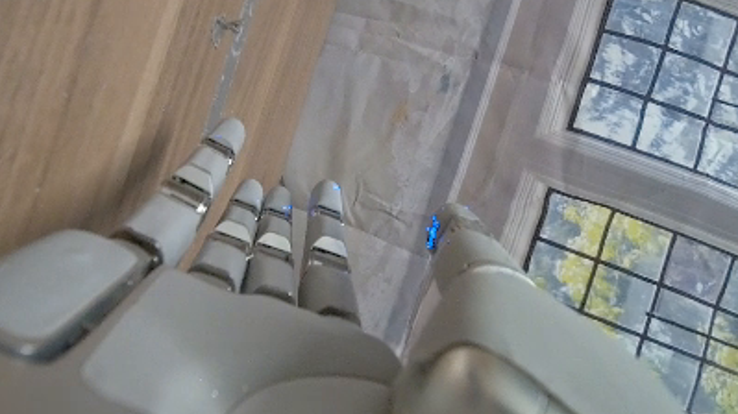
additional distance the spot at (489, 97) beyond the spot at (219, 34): 29.4cm
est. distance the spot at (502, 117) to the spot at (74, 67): 46.1cm
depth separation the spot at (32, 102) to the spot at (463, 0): 41.3cm
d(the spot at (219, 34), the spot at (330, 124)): 29.1cm
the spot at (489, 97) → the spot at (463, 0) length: 11.4cm
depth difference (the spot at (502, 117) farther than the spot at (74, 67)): 38.8cm
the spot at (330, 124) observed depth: 50.5cm
